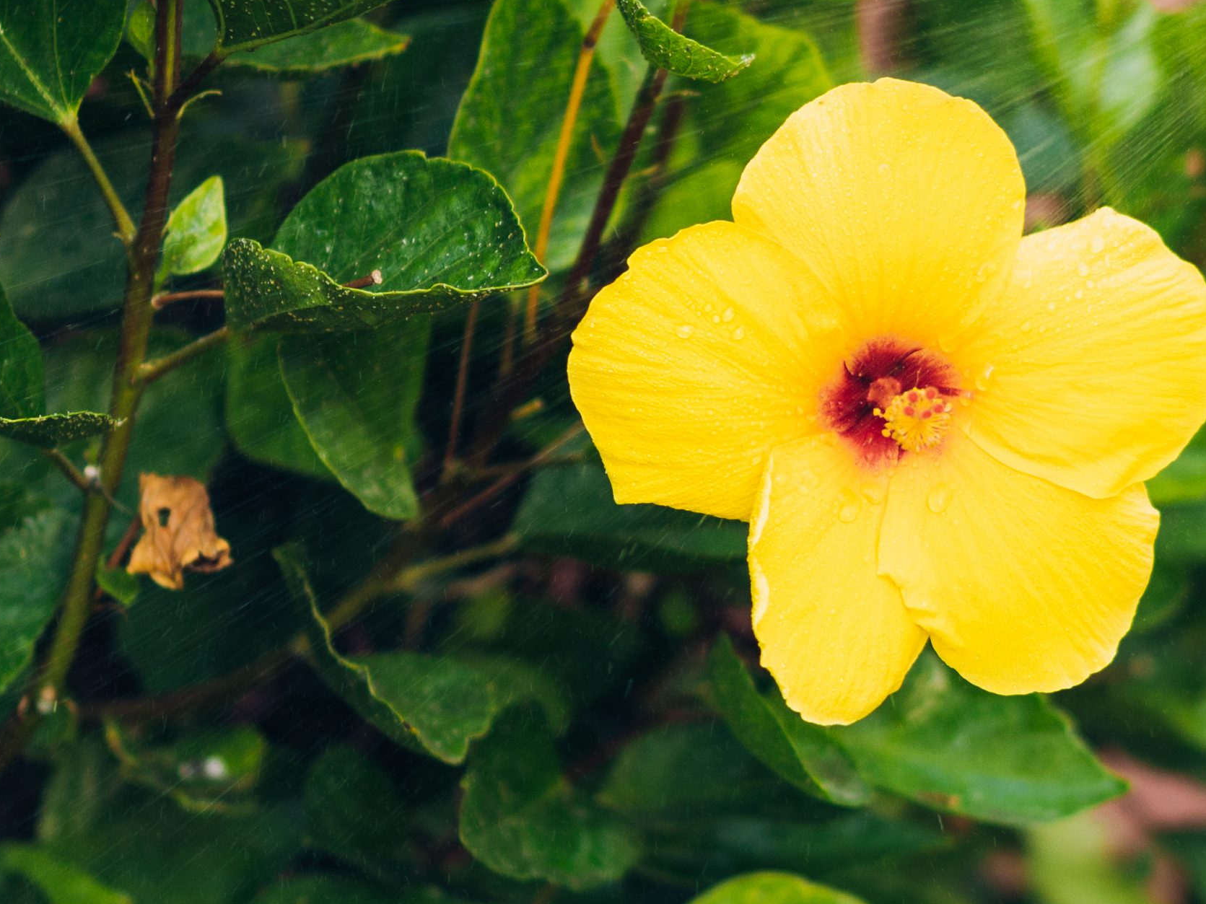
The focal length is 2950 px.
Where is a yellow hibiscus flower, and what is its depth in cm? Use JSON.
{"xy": [903, 400], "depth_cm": 53.1}
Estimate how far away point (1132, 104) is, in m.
0.651
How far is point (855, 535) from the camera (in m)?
0.521
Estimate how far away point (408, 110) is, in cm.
60.8
